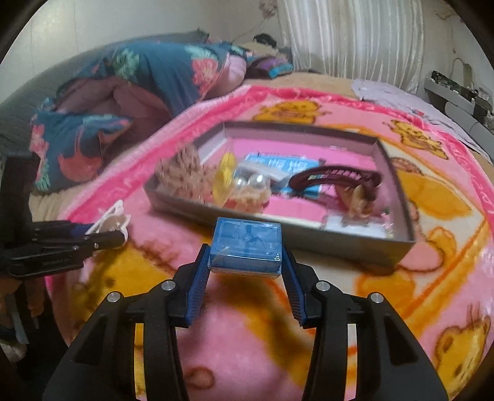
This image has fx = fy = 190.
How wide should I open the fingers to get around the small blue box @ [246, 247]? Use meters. 0.039 meters
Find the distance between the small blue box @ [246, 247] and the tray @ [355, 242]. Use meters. 0.096 meters
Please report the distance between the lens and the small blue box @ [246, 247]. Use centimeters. 10.2 centimeters
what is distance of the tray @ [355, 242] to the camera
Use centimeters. 13.4 centimeters
